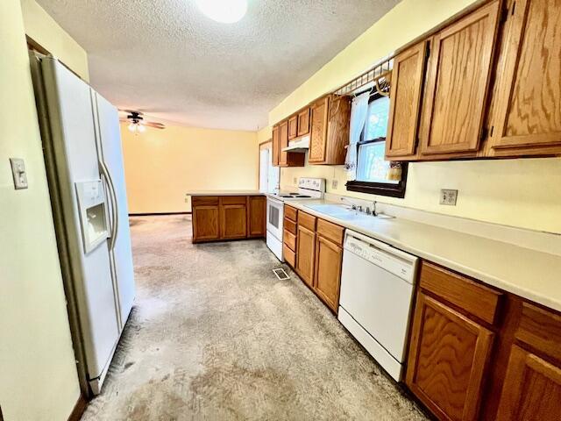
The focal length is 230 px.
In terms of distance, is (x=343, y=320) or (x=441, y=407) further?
(x=343, y=320)

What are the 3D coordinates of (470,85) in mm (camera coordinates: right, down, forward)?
(1020, -671, 1235)

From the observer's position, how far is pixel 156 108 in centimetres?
433

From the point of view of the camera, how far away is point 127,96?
3.69 m

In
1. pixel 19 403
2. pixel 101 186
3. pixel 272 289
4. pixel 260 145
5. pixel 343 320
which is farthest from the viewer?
pixel 260 145

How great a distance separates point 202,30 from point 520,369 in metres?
2.80

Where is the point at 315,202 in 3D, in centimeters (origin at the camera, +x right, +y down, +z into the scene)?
(44, -11, 291)

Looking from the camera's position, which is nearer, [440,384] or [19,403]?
[19,403]

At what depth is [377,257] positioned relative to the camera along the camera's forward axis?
1474 mm

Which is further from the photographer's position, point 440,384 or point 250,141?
point 250,141

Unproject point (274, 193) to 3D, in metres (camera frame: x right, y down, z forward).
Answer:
(-0.10, -0.30, 3.97)

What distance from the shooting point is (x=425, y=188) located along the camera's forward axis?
177 cm

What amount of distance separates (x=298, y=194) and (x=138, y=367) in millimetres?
2847

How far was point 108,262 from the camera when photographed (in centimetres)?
152

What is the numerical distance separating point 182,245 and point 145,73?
2.53 m

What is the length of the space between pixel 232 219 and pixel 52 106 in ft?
10.3

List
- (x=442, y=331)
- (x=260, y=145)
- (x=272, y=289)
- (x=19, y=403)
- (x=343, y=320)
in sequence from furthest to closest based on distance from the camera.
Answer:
(x=260, y=145) → (x=272, y=289) → (x=343, y=320) → (x=442, y=331) → (x=19, y=403)

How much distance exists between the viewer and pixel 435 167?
1.69 metres

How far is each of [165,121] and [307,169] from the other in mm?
4008

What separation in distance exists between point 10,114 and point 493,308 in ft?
6.61

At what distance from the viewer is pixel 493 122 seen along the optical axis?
115 cm

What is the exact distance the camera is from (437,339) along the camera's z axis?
1132mm

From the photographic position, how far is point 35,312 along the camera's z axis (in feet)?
3.11
